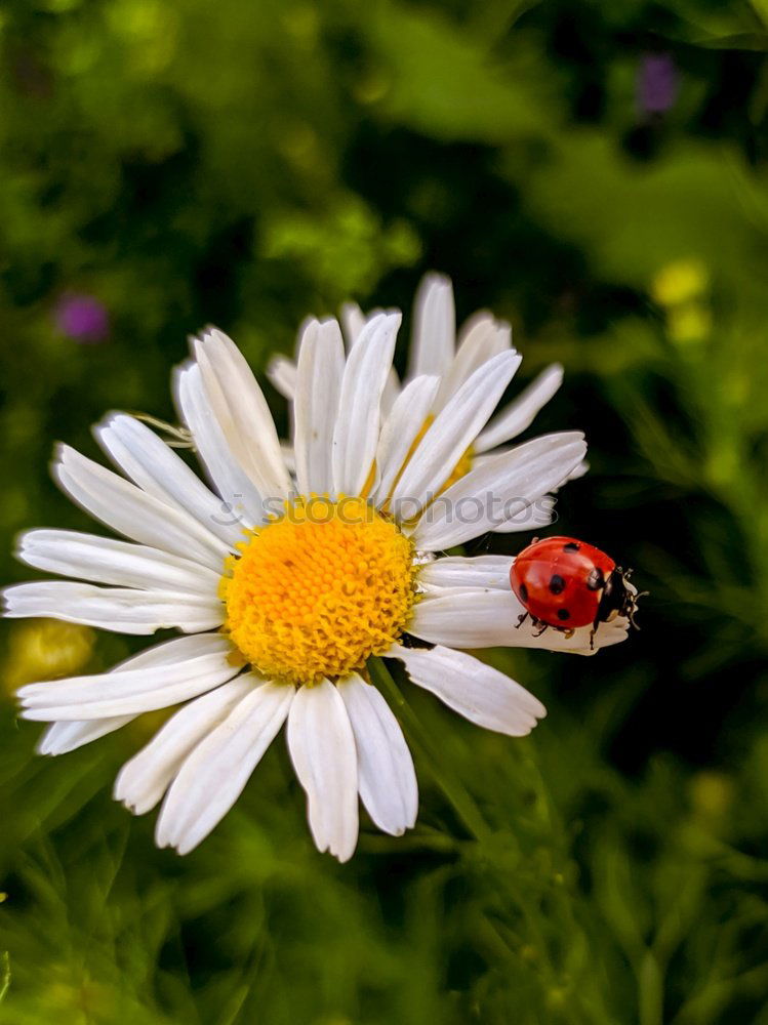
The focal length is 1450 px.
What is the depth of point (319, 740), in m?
0.080
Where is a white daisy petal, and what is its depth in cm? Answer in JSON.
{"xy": [129, 686], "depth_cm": 8.2}
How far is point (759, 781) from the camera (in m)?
0.118
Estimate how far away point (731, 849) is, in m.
0.117
